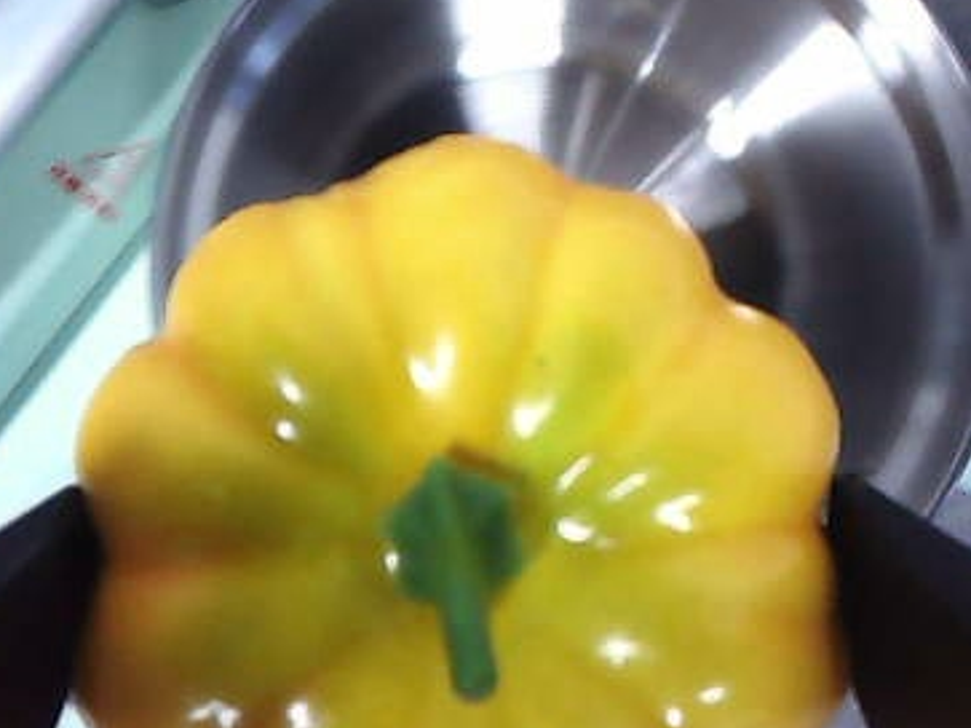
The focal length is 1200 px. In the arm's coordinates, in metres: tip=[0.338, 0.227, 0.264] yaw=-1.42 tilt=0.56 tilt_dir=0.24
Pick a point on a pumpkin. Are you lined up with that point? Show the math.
Pumpkin: at (464, 520)
Spot straight below the gripper: (467, 524)
Offset right in the picture ≈ 0.000 m
Offset up in the picture ≈ 0.001 m
Picture right, in the arm's axes = (cos(yaw), sin(yaw)) = (cos(-1.42), sin(-1.42)) = (0.150, -0.989)
Picture up, in the arm's axes = (-sin(yaw), cos(yaw)) = (0.989, 0.150)
Move = offset right * picture right + offset up * picture up = 0.000 * (0.150, -0.989) + 0.001 * (0.989, 0.150) = (0.001, 0.000) m
New position = tip + move = (0.338, 0.227) + (0.001, 0.000) = (0.339, 0.227) m
Distance to move = sqrt(0.001^2 + 0.000^2) = 0.001 m
Lined up (within 0.02 m)? 0.001 < 0.02, so yes
